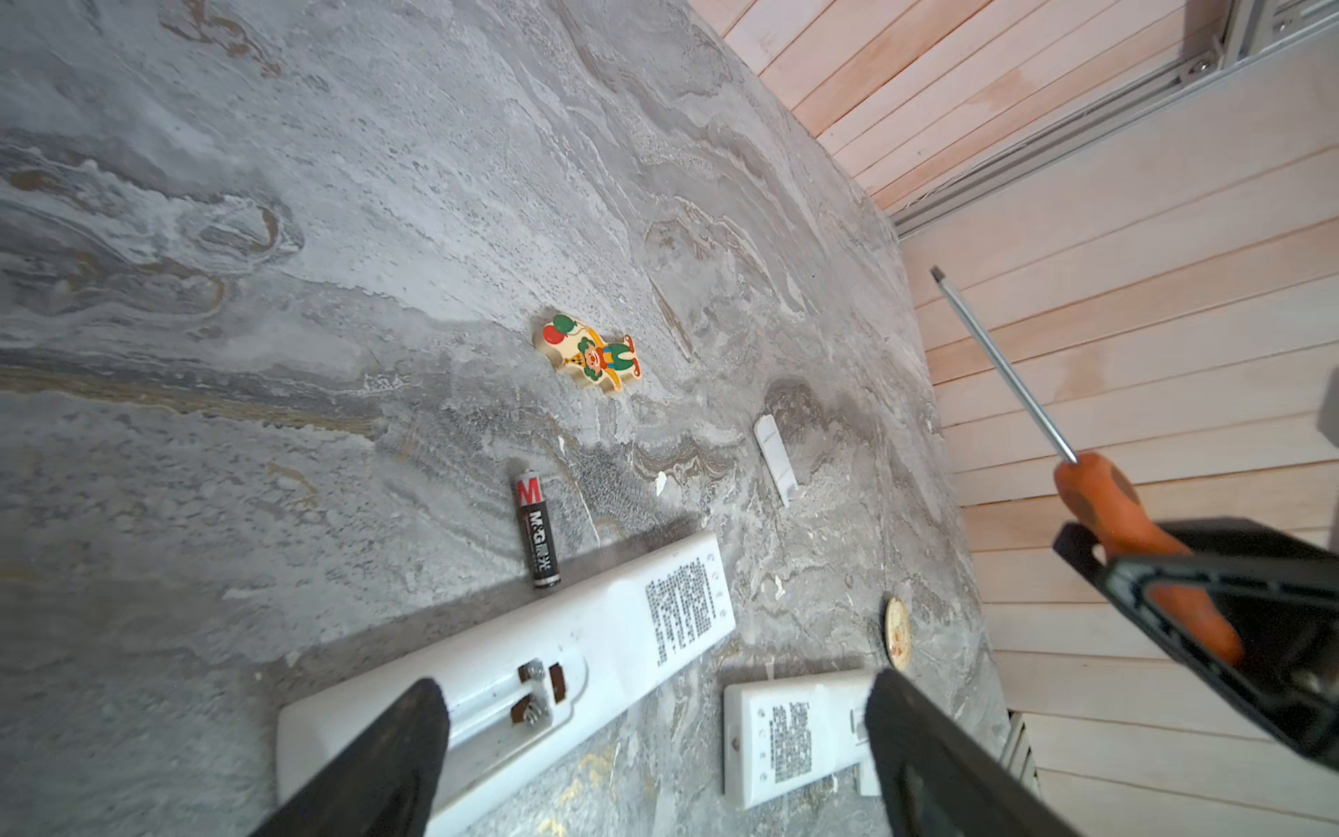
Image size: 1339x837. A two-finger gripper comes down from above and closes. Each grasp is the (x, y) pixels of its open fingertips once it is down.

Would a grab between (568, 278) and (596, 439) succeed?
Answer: Yes

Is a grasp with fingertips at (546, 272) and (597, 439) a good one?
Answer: Yes

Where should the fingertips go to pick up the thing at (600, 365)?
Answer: [[516, 312], [646, 385]]

